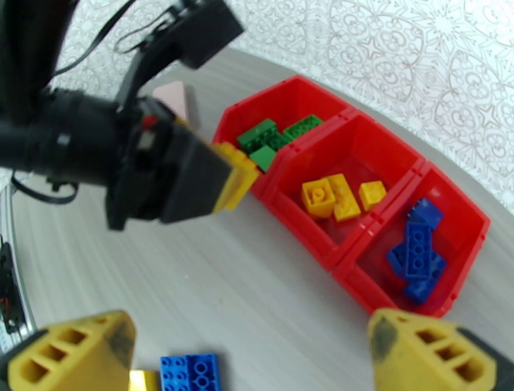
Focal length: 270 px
best vertical move in the frame to get away from the blue brick located at x=191, y=372: up
The answer for where the blue brick located at x=191, y=372 is vertically in the image relative to the green lego located at x=263, y=156 is down.
the depth move for the blue brick located at x=191, y=372 to reach the green lego located at x=263, y=156, relative to the camera, is farther
To come in line with the gripper, the blue brick located at x=191, y=372 has to travel across the image to the right.
